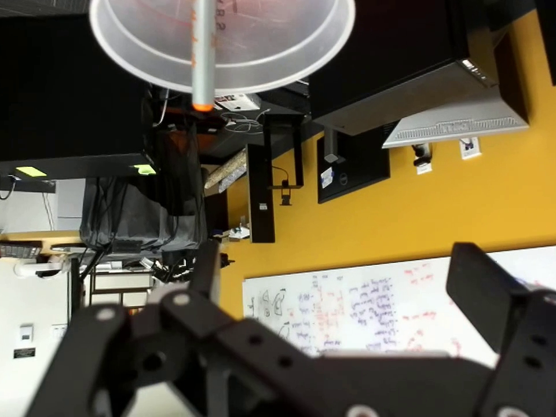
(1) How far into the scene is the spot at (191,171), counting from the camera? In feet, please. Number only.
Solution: 6.4
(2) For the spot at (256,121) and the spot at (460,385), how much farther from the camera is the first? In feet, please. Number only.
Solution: 7.6
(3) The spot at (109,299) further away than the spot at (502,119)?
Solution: yes
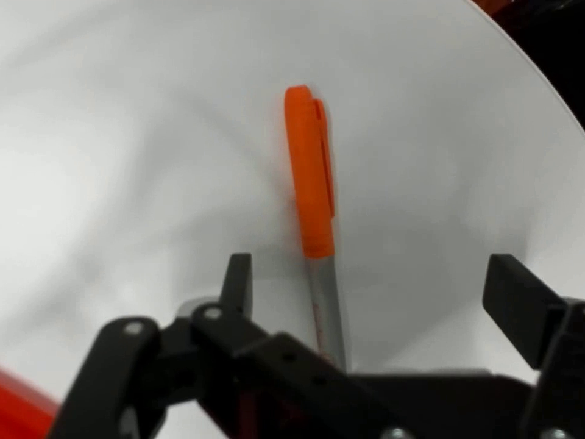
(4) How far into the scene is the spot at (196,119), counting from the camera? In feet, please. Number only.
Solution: 0.5
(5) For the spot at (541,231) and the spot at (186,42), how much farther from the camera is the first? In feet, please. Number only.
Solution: 0.2
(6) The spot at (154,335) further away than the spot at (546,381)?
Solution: yes
